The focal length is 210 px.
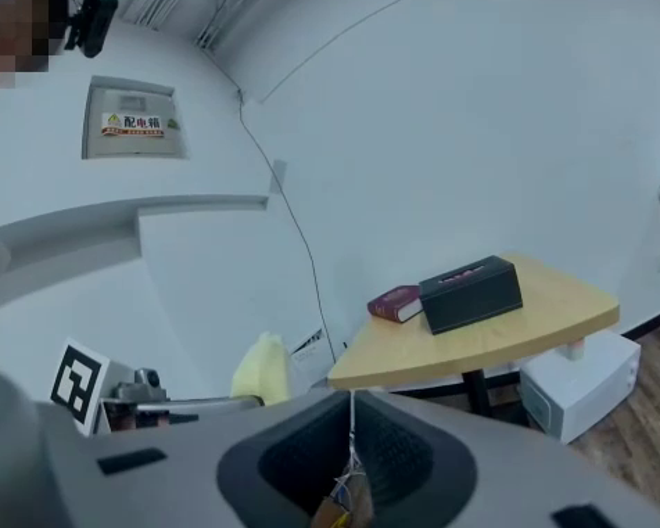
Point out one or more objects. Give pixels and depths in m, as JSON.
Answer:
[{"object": "table", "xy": [523, 323], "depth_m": 0.269}, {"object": "box", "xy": [469, 294], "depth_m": 0.350}]

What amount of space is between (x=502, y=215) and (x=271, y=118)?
1375mm

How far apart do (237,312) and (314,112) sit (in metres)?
1.09

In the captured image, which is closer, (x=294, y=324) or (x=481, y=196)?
(x=481, y=196)

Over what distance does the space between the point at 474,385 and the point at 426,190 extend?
81.0 centimetres

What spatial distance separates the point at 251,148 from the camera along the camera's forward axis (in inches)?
45.41

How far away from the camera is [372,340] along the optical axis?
524 mm

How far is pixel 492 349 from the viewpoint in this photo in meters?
0.25

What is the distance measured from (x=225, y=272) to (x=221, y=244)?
127mm

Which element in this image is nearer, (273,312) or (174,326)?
(174,326)

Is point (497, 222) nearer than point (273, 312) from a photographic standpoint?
Yes

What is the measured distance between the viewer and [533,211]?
0.63 m

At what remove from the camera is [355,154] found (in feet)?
3.20

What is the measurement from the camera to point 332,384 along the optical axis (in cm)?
41.9

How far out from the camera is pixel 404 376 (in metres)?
0.34

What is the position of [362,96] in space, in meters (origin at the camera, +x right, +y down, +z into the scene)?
(0.144, -0.847, 0.908)

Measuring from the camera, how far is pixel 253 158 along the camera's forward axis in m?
1.14

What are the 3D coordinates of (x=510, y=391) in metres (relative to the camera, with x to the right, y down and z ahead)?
(0.906, 0.626, 0.707)
